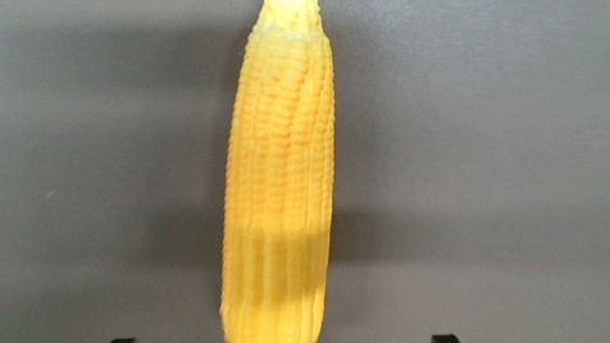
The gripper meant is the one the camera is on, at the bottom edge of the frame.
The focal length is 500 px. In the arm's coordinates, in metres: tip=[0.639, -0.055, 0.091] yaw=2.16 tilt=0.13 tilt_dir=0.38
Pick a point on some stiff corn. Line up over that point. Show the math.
Stiff corn: at (280, 200)
Spot straight below the gripper: (296, 274)
Offset right in the image ≈ -0.006 m
Offset up in the image ≈ 0.034 m
Image right, in the arm's axes = (cos(yaw), sin(yaw)) = (cos(2.16), sin(2.16)) = (-0.556, 0.831)
Image up, in the arm's axes = (-sin(yaw), cos(yaw)) = (-0.831, -0.556)
Move = offset right · image right + offset up · image up = -0.006 · (-0.556, 0.831) + 0.034 · (-0.831, -0.556) = (-0.025, -0.024) m
New position = tip + move = (0.639, -0.055) + (-0.025, -0.024) = (0.614, -0.079) m
Length of the move = √((-0.025)² + (-0.024)²) = 0.035 m
Lined up to begin with (within 0.02 m)? 0.035 ≥ 0.02, so no
